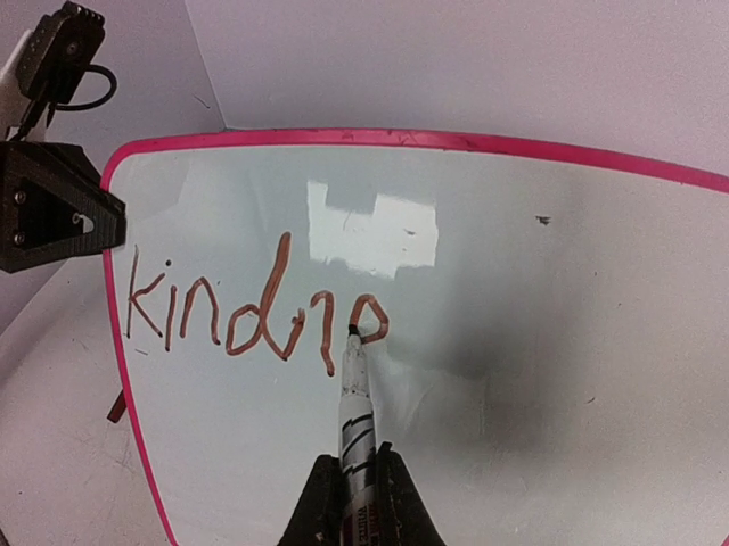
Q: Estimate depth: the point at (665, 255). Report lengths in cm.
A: Roughly 10.4 centimeters
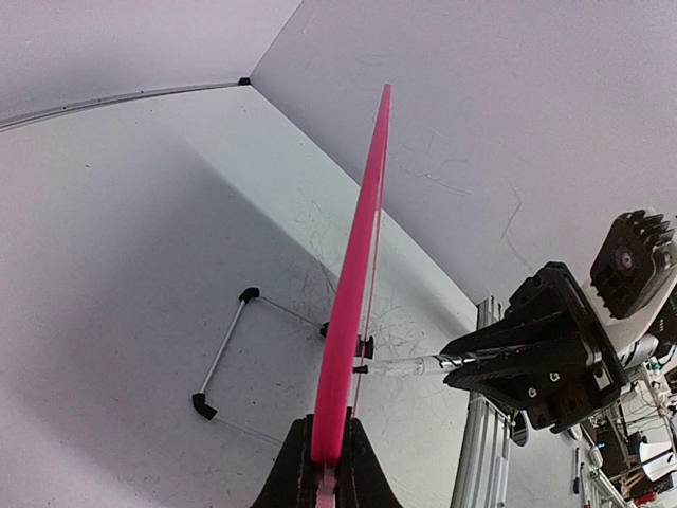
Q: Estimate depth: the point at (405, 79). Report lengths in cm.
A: Roughly 64.8 centimeters
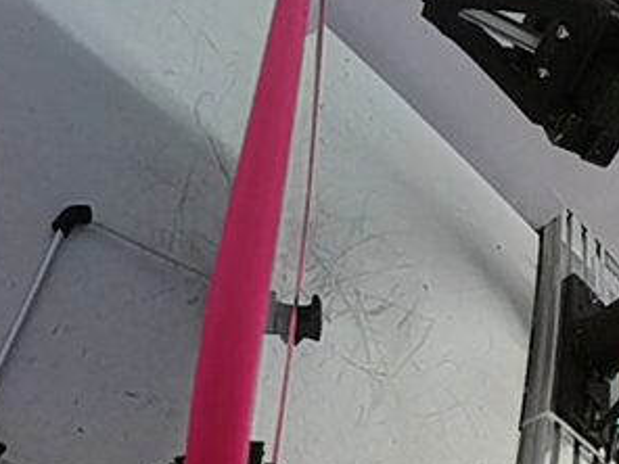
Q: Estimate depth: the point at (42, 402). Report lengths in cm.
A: Roughly 31.6 centimeters
